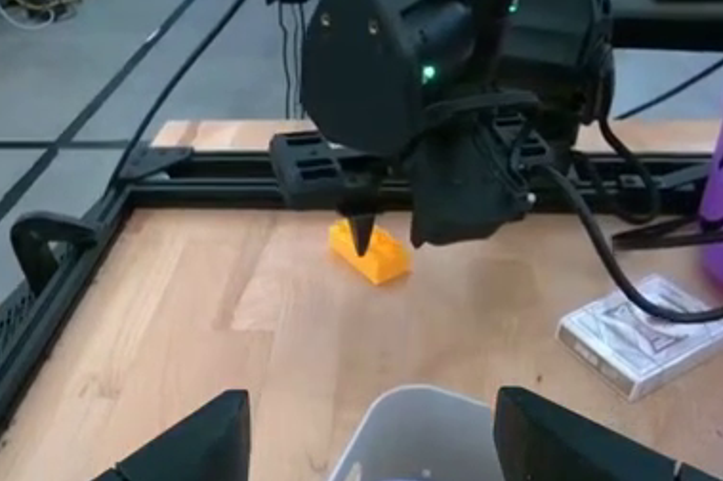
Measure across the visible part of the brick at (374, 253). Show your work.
Physical span: about 7.1 cm
Edges: (335, 221), (403, 276)
Span in pixels = sqrt((403 - 335)^2 + (276 - 221)^2) = 87 px
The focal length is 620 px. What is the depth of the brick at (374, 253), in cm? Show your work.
Depth = focal length * physical span / span in pixels = 620 * 7.1 / 87 = 50.6 cm
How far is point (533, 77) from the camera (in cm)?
45.9
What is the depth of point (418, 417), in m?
0.295
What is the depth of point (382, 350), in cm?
41.8
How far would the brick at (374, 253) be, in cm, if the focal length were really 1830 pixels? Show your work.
Depth = focal length * physical span / span in pixels = 1830 * 7.1 / 87 = 149.3 cm
